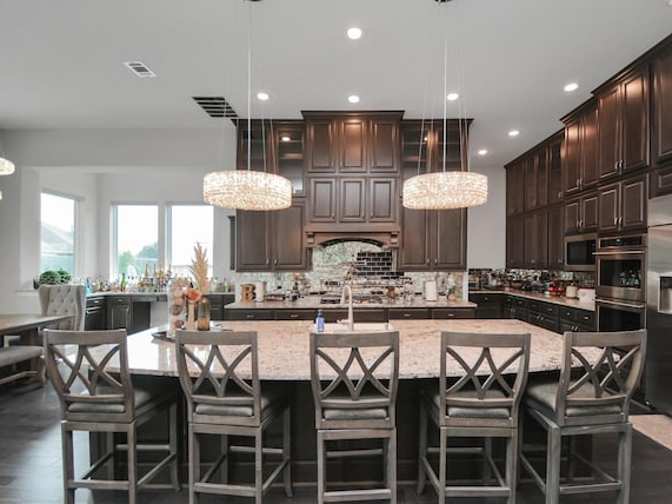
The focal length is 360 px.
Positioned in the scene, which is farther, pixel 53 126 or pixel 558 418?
pixel 53 126

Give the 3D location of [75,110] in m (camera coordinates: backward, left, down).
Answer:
(-4.49, 3.17, -1.73)

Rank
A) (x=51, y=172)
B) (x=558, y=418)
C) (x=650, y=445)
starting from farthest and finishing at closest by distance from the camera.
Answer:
(x=51, y=172), (x=650, y=445), (x=558, y=418)

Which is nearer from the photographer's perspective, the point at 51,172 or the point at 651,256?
the point at 651,256

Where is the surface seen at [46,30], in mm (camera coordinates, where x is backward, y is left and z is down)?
(-2948, 2317, -1779)

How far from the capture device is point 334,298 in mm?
4900

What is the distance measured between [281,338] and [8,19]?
10.6ft

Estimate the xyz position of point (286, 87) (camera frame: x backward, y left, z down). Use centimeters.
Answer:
(-389, 53, -176)

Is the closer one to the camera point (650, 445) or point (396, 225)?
point (650, 445)

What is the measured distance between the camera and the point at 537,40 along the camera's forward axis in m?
2.94

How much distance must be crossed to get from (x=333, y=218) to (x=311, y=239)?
1.35ft

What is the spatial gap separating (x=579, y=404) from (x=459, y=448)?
803mm

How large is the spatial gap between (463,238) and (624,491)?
328 cm

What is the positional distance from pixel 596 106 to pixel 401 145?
7.05 ft

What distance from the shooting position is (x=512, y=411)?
1791 millimetres

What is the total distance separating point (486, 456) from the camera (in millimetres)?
2093

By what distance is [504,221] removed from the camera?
6636 mm

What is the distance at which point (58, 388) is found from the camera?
6.27 ft

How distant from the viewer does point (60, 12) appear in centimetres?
273

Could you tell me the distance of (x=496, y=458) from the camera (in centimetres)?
232

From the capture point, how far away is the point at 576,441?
229 cm

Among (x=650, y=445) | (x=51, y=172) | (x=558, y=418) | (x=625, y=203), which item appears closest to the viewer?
(x=558, y=418)

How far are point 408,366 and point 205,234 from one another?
5.92m
